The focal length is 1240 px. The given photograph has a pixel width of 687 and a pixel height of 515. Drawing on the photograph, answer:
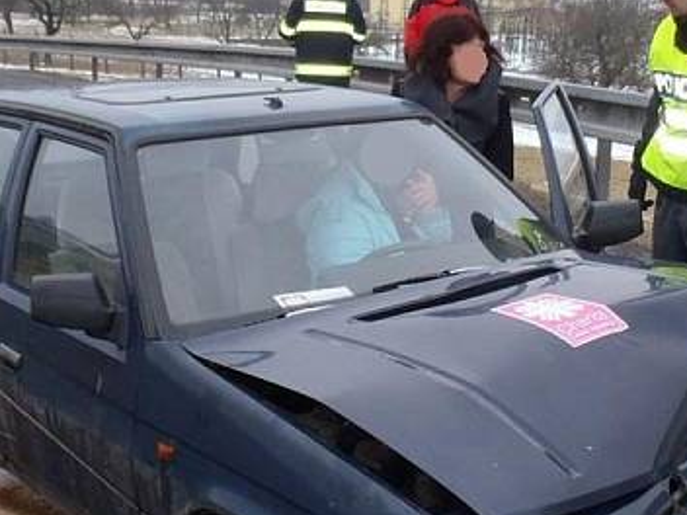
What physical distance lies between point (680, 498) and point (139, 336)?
4.91ft

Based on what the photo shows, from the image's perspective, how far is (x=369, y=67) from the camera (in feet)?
46.5

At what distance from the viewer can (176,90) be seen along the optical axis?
4.54 metres

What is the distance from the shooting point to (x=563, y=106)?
16.0 ft

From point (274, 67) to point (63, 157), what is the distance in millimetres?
15380

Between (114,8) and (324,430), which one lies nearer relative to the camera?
(324,430)

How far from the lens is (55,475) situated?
3.95m

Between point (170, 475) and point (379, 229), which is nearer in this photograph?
point (170, 475)

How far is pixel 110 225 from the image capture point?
12.1ft

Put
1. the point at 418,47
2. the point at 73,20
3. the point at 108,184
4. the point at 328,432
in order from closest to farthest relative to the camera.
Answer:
the point at 328,432 → the point at 108,184 → the point at 418,47 → the point at 73,20

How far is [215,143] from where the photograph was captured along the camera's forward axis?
12.7 feet

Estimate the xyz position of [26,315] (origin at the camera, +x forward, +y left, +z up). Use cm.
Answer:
(400, 101, -19)

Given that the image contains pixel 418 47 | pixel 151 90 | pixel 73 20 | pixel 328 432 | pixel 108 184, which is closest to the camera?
pixel 328 432

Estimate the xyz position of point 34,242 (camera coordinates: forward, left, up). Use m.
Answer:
(4.08, 1.00, 0.04)

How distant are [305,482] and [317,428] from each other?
158 mm

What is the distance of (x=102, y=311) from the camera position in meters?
3.40

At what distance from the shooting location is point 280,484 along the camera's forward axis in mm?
2846

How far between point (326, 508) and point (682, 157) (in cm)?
287

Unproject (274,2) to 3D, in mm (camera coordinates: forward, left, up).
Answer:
(80873, 4366, 16165)

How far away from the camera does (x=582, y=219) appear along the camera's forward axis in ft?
14.6

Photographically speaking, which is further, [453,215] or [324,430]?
[453,215]

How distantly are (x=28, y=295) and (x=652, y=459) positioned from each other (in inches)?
84.9

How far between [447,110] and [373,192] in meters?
2.10
